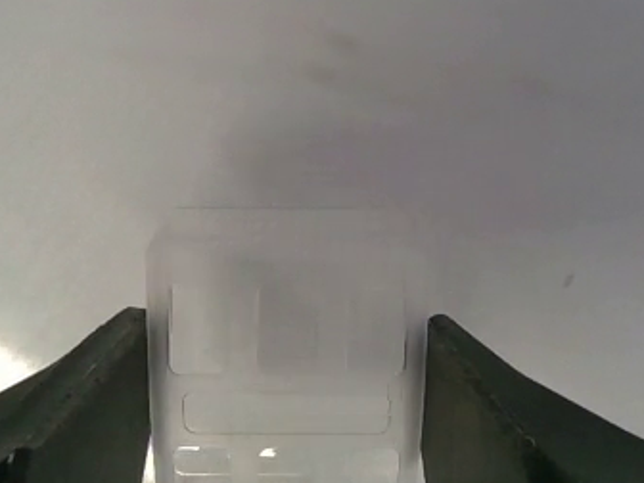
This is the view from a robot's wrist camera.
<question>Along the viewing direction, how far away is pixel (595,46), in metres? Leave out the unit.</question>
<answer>0.158</answer>
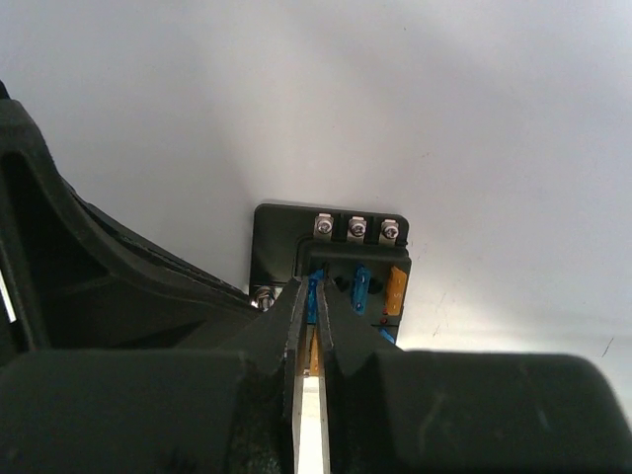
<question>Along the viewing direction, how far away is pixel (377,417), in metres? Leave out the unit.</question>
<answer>0.038</answer>
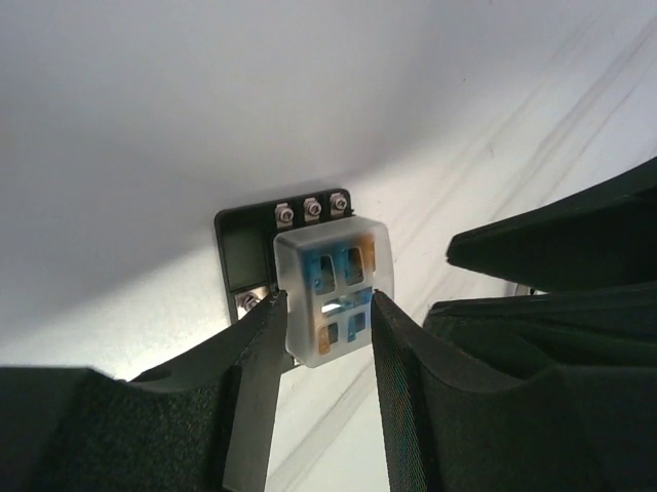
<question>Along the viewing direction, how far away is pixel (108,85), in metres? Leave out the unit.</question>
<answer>0.139</answer>
